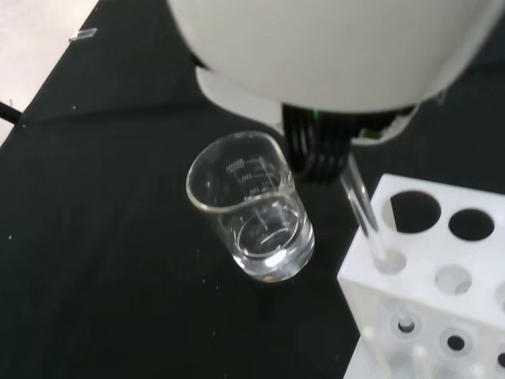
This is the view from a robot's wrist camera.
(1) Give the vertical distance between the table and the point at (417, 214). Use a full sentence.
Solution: The point at (417, 214) is 7.5 cm above the table.
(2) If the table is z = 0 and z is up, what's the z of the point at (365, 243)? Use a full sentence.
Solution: Measured up from the table, the point at (365, 243) is at 8.4 cm.
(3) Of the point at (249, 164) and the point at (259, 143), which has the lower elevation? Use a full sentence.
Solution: The one that's lower is the point at (249, 164).
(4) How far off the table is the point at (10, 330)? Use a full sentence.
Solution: The point at (10, 330) is 0.0 cm above the table.
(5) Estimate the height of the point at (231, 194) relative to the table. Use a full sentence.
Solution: Measured up from the table, the point at (231, 194) is at 4.7 cm.
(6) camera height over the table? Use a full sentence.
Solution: The lens's height over the table is 31.3 cm.
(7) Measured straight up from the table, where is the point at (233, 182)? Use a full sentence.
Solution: Relative to the table, the height of the point at (233, 182) is 5.6 cm.
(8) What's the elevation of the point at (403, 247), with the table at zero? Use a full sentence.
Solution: Relative to the table, the height of the point at (403, 247) is 8.3 cm.
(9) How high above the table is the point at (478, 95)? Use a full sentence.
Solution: Measured up from the table, the point at (478, 95) is at 0.0 cm.
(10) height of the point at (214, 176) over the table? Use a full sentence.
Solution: The point at (214, 176) is 7.5 cm above the table.
